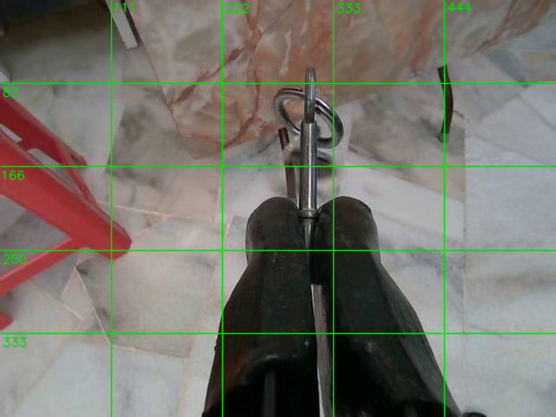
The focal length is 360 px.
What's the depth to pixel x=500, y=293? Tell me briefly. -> Pixel x=500, y=293 sits 0.783 meters from the camera.
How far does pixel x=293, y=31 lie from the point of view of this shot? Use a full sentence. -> Seen from the camera, pixel x=293, y=31 lies at a depth of 0.534 meters.
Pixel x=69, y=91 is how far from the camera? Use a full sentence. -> As far as I can tell, pixel x=69, y=91 is 1.088 meters from the camera.
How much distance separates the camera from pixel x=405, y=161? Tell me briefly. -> Pixel x=405, y=161 appears at a camera distance of 0.947 meters.
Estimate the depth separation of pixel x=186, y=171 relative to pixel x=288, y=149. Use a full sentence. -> In this image, pixel x=186, y=171 is behind pixel x=288, y=149 by roughly 0.135 meters.
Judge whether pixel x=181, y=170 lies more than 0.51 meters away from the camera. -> yes
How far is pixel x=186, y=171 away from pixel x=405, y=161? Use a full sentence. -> A string stretched from pixel x=186, y=171 to pixel x=405, y=161 would measure 0.590 meters.
